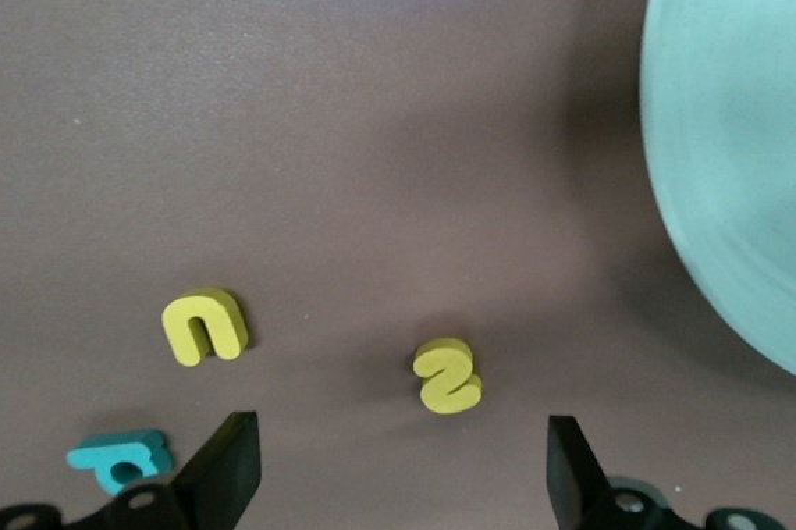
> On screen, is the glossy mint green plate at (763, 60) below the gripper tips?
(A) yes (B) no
(B)
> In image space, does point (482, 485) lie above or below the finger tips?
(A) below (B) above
(A)
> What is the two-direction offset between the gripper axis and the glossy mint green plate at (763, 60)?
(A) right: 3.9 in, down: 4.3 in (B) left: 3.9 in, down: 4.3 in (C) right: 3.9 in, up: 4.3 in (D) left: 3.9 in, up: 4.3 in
(C)
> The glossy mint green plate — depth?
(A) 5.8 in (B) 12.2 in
(A)
